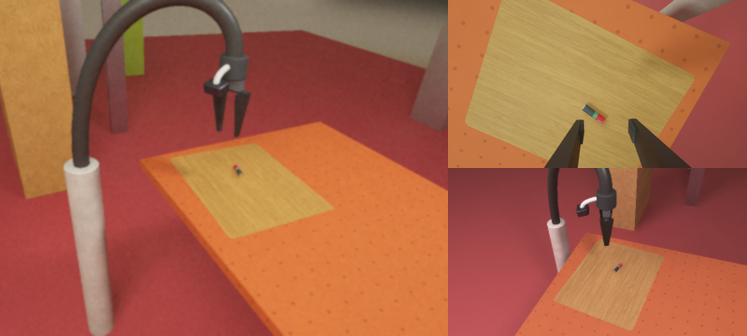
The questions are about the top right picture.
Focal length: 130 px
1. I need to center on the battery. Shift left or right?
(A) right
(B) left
B
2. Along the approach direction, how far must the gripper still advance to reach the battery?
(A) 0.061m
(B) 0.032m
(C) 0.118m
C
